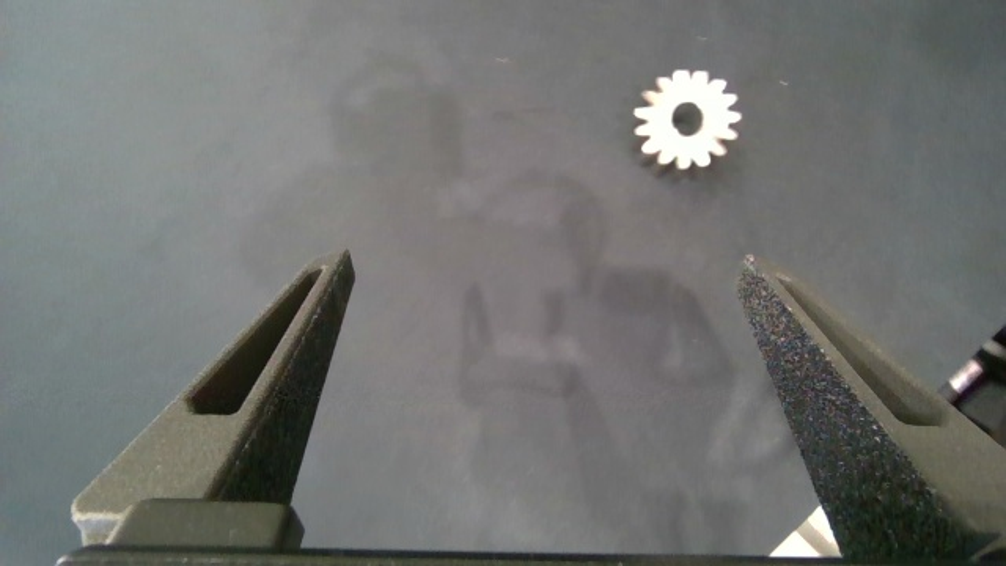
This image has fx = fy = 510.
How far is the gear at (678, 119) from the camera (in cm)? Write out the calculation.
Actual size: about 3.9 cm
Edge pixels: (642, 125), (736, 111)
Size in the image = sqrt((736 - 642)^2 + (125 - 111)^2) = 95 px
Depth = focal length * actual size / size in the image = 510 * 3.9 / 95 = 20.9 cm
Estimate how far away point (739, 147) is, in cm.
23.7
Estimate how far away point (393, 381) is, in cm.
26.1
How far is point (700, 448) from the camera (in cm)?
24.3
